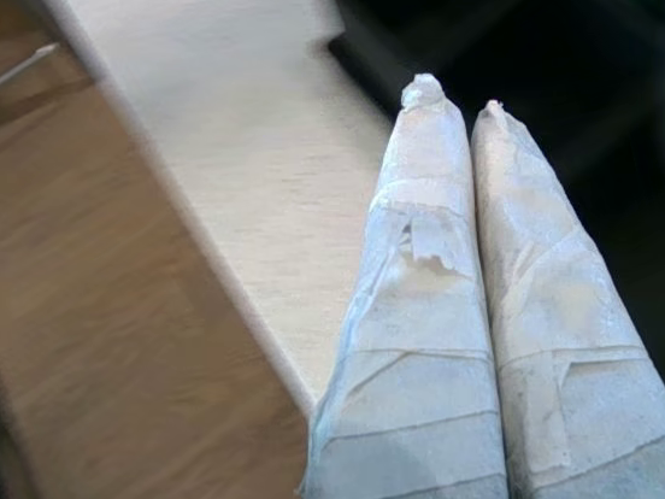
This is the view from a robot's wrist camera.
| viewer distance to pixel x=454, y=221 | 10.5 cm |
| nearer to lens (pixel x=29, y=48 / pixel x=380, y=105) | Pixel x=380, y=105 |
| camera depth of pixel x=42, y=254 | 143.5 cm |
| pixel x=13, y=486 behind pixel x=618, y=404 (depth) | 31.3 cm |
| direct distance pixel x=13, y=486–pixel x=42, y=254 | 110.5 cm |
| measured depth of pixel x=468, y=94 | 37.0 cm |
